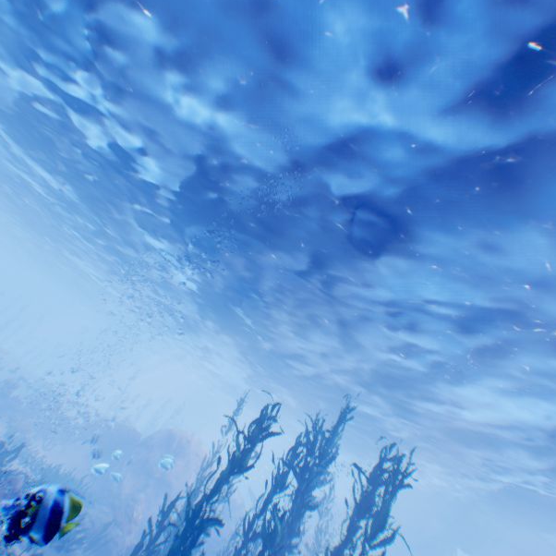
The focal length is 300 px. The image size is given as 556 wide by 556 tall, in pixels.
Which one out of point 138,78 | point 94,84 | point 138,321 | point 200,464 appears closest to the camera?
point 138,78

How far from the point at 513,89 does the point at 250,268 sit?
36.0ft

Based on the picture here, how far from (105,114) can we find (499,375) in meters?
17.7

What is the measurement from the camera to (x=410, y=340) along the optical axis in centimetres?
1226

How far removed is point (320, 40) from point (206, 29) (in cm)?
293

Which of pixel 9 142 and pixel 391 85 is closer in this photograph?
pixel 391 85

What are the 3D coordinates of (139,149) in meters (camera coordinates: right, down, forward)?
(-5.54, -5.13, 11.62)

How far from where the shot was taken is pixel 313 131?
754cm

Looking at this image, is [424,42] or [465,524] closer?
[424,42]

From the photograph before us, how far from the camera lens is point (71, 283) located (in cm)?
4394

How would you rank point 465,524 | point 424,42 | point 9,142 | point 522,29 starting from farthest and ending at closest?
point 465,524 > point 9,142 > point 424,42 > point 522,29

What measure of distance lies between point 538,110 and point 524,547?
34009 millimetres

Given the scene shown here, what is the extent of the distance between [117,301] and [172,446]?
72.9ft

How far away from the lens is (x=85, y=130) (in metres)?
12.5

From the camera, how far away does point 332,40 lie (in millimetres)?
5911

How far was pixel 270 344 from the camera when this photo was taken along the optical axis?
68.5ft

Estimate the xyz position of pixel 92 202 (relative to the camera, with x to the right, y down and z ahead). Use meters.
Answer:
(-11.30, -4.59, 17.79)

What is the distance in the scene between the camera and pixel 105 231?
20.4m

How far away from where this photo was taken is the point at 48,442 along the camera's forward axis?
764 inches

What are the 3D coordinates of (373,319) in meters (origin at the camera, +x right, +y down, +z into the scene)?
(3.98, 1.71, 12.42)

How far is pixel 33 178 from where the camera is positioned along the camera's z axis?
1968 cm

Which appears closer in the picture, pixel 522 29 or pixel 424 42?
pixel 522 29

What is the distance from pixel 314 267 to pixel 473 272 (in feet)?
17.3
